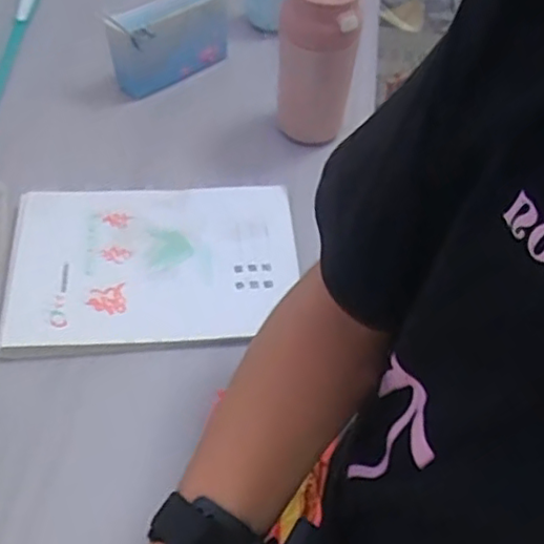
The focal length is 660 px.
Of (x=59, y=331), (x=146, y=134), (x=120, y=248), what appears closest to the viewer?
(x=59, y=331)

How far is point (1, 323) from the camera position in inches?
22.23

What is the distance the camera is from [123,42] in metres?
0.709

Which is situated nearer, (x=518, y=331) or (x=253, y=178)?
(x=518, y=331)

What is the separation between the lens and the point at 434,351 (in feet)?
1.370

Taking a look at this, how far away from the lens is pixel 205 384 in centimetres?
56.4

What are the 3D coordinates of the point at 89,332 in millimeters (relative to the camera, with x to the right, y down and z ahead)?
(-156, 52, 571)

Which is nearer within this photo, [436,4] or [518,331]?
[518,331]

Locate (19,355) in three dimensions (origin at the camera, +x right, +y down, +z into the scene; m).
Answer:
(-0.209, 0.069, 0.556)

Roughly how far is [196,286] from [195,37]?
33.2cm

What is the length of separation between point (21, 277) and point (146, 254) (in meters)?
0.112

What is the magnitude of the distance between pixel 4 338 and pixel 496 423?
0.393 m

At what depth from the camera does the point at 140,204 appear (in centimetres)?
65.9

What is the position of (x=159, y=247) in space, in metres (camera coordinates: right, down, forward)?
(-0.107, -0.023, 0.631)

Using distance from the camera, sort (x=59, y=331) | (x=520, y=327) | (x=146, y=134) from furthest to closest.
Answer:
(x=146, y=134), (x=59, y=331), (x=520, y=327)

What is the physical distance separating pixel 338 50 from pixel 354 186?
301 millimetres

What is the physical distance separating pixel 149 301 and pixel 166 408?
97mm

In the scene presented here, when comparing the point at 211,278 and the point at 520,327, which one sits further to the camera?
the point at 211,278

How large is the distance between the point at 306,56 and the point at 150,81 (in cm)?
21.4

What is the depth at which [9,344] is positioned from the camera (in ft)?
1.827

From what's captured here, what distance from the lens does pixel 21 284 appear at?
0.593 meters

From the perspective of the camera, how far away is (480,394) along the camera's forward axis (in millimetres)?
420

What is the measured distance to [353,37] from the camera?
0.631 metres
